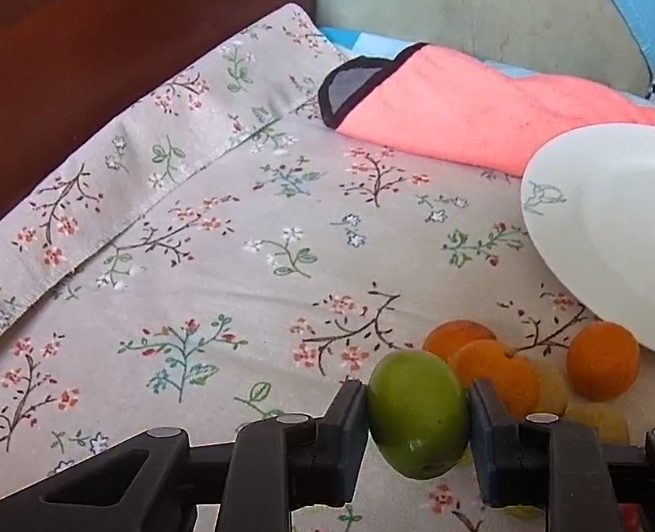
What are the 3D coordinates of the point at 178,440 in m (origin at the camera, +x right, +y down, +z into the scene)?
(-0.027, 0.031, 0.100)

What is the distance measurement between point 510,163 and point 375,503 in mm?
217

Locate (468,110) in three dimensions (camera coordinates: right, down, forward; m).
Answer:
(0.086, -0.097, 0.350)

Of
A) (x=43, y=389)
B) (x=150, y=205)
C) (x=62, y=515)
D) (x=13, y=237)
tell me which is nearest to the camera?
(x=62, y=515)

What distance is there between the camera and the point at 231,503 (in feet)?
0.258

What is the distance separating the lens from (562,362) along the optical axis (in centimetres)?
23.7

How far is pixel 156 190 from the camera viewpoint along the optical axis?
33.6 cm

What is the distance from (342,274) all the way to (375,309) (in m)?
0.027

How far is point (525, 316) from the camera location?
0.839ft

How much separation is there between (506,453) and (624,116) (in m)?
0.330

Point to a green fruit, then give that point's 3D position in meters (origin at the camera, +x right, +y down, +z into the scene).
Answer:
[419, 413], at (0.021, 0.035, 0.136)

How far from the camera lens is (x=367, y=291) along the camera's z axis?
272mm

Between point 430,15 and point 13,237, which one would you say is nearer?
point 13,237

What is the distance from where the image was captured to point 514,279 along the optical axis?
0.273 meters

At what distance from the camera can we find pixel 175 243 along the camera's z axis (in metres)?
0.303

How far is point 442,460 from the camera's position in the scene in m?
0.136

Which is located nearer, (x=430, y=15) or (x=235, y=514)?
(x=235, y=514)

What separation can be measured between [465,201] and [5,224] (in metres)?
0.249
